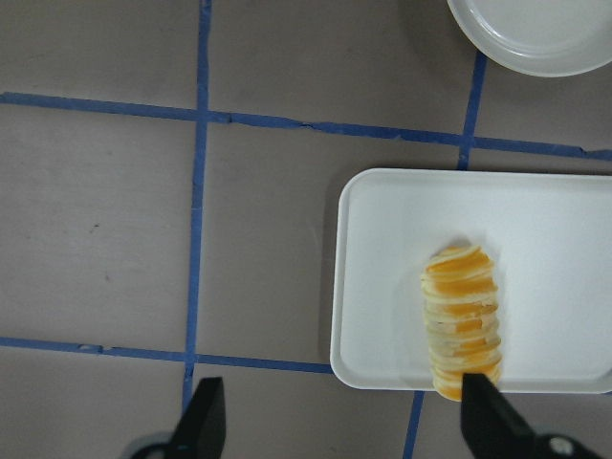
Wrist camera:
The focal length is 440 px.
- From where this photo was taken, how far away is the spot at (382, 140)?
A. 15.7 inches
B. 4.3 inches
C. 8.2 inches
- A
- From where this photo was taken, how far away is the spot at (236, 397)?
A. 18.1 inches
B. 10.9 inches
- A
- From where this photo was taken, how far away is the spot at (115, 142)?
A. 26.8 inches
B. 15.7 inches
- B
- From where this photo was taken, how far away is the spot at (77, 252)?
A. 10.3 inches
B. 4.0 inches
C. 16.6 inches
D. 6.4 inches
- C
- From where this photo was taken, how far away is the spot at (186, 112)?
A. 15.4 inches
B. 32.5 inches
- A
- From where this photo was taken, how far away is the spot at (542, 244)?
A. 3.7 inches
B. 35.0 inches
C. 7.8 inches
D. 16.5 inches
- D
